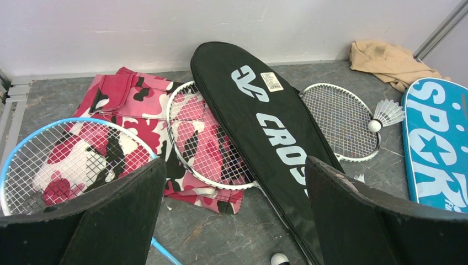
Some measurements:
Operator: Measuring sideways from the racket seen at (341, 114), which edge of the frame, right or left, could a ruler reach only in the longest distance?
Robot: left
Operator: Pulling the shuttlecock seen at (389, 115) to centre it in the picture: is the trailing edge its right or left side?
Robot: right
